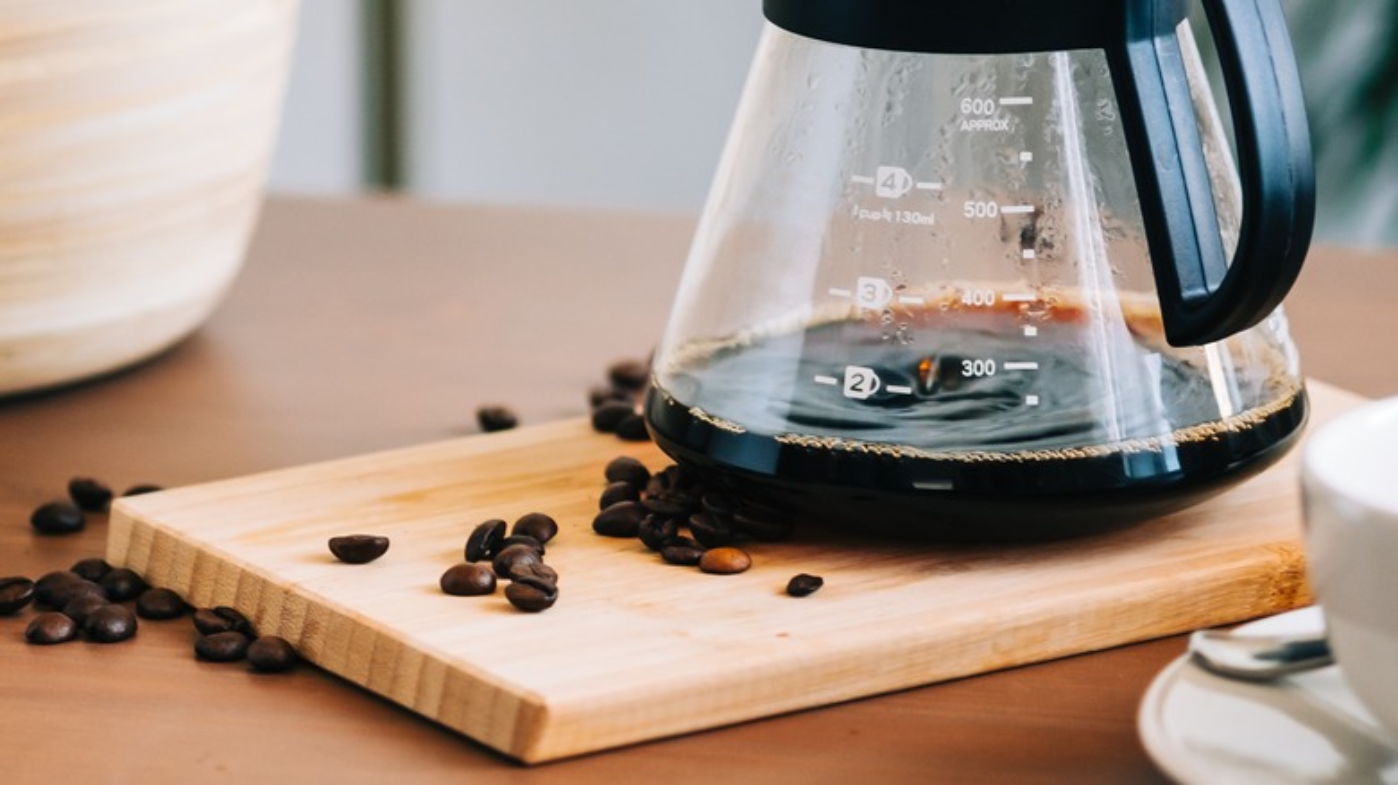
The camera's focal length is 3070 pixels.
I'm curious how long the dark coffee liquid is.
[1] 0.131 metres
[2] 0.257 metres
1
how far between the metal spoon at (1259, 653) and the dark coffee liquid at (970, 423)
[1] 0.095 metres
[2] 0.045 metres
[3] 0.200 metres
1
